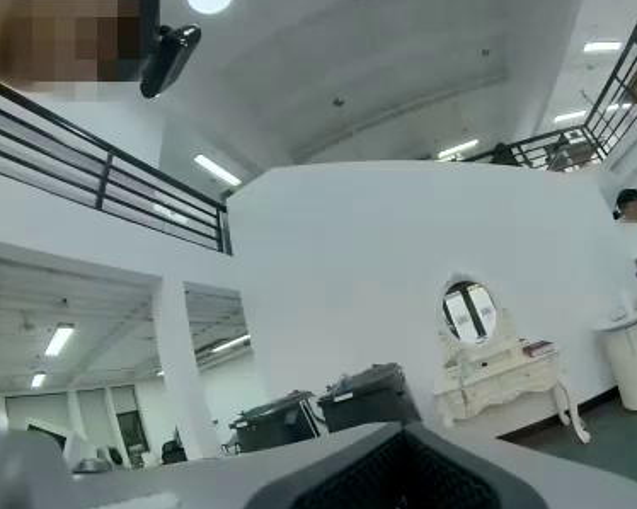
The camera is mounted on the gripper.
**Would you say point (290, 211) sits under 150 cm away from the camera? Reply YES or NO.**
NO

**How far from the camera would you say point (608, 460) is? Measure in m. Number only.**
0.551

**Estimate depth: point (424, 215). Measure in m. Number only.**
2.370

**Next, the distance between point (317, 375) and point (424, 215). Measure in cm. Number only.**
189.5

